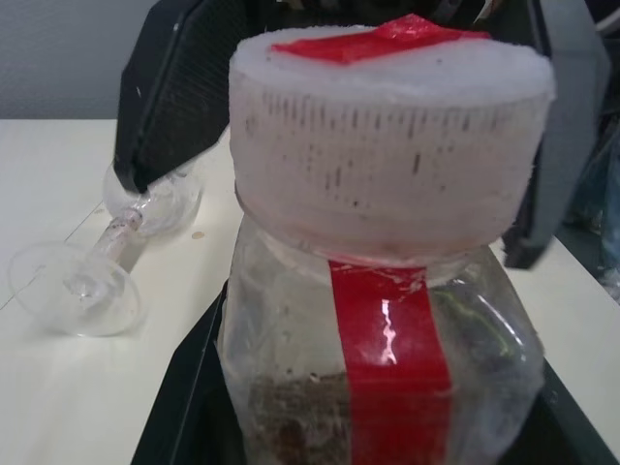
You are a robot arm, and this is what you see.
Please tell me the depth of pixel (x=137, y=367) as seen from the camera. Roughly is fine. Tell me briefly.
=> Pixel (x=137, y=367) has a depth from the camera of 21 centimeters.
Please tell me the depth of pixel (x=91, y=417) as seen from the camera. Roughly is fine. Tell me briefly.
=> Pixel (x=91, y=417) has a depth from the camera of 19 centimeters.
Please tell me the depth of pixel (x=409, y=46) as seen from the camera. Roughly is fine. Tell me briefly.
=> Pixel (x=409, y=46) has a depth from the camera of 6 centimeters.
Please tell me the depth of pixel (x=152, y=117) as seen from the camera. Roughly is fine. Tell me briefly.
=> Pixel (x=152, y=117) has a depth from the camera of 6 centimeters.
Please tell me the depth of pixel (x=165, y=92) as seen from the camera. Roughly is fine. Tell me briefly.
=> Pixel (x=165, y=92) has a depth from the camera of 6 centimeters.
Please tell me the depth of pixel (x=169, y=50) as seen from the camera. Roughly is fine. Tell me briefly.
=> Pixel (x=169, y=50) has a depth from the camera of 6 centimeters.
